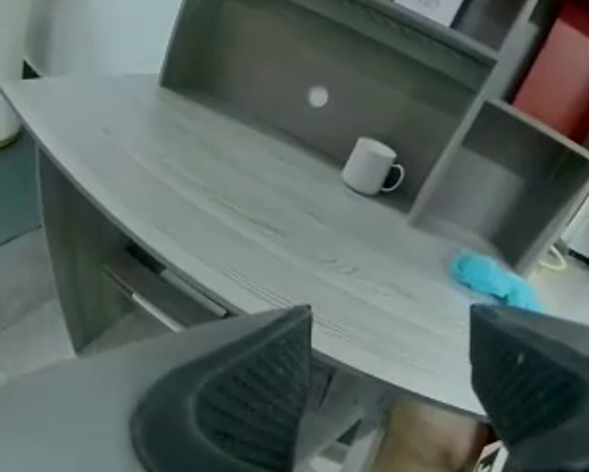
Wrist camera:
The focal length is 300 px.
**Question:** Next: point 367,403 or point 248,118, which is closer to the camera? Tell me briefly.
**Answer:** Looking at point 367,403 and point 248,118, the camera sits closer to point 367,403.

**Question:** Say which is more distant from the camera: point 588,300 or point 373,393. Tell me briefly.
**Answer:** Between point 588,300 and point 373,393, the one lying at greater depth is point 588,300.

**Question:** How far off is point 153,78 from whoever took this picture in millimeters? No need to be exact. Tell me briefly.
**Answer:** Point 153,78 appears at a camera distance of 673 mm.

